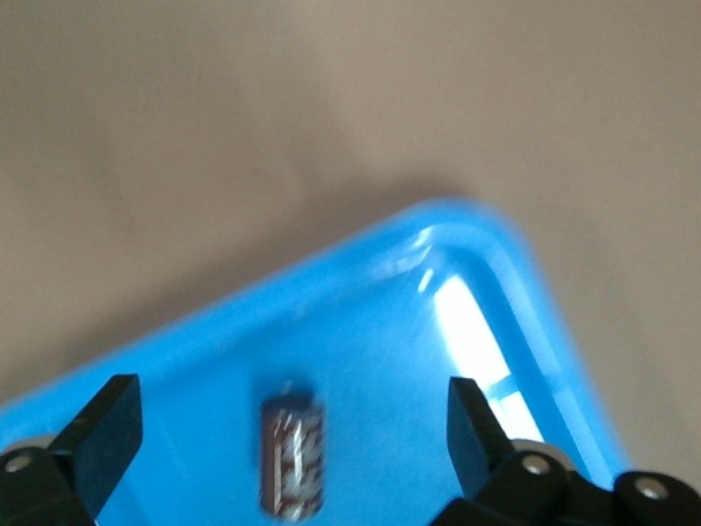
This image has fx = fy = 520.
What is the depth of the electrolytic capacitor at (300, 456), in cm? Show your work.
Real span ≈ 2.8 cm
Edge pixels: (260, 456), (323, 456)
Span in pixels = 323 − 260 = 63 px
Distance = focal length × real span / span in pixels = 520 × 2.8 / 63 = 23.1 cm
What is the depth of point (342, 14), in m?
0.234
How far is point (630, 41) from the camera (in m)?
0.232
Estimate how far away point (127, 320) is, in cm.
24.6
